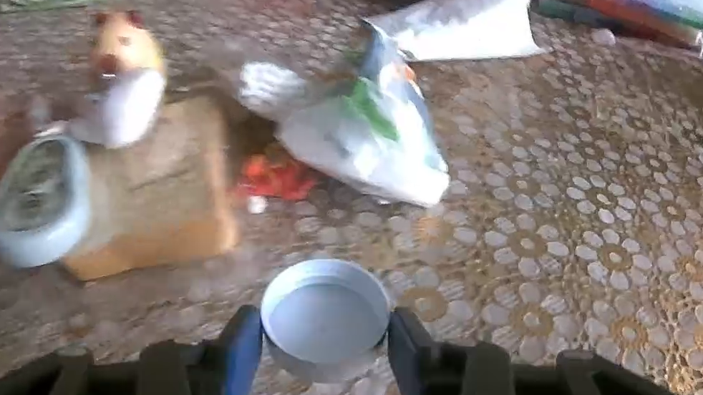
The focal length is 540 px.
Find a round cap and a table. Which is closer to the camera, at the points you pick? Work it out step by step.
Round cap: pixel (323, 324), depth ~ 14.7 cm
Table: pixel (626, 206), depth ~ 27.7 cm
Depths: 14.7 < 27.7
Closer to the camera: round cap
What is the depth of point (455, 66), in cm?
38.9
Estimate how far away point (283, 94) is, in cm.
26.6
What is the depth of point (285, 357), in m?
0.141
